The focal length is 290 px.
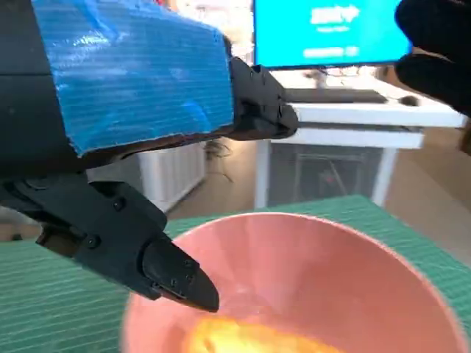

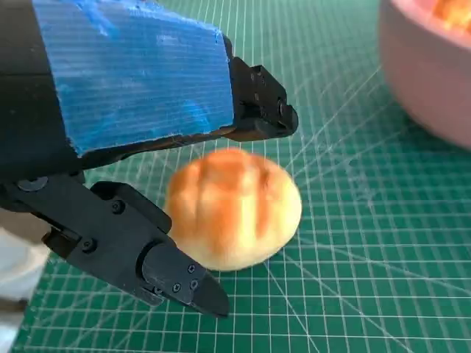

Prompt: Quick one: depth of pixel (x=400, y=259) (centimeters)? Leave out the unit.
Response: 16.4

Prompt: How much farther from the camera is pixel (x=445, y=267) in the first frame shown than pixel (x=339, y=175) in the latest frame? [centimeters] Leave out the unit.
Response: 14.4

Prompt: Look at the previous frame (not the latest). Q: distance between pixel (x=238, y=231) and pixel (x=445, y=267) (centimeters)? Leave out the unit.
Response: 27.0

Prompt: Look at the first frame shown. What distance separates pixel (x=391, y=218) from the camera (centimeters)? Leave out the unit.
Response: 44.7

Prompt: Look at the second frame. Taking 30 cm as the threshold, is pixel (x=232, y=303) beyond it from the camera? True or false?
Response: False.

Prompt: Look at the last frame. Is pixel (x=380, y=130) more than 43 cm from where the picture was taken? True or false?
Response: False.

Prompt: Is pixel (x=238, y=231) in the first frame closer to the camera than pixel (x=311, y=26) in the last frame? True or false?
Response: True.

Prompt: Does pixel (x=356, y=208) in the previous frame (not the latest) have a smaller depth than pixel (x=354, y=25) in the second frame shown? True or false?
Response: False.

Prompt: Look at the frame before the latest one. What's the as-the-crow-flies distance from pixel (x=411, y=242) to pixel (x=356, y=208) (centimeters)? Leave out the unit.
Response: 10.2

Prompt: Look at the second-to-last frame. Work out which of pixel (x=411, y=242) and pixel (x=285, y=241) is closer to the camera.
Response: pixel (x=285, y=241)

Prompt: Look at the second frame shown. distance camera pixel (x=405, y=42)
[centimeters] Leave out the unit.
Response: 15.0

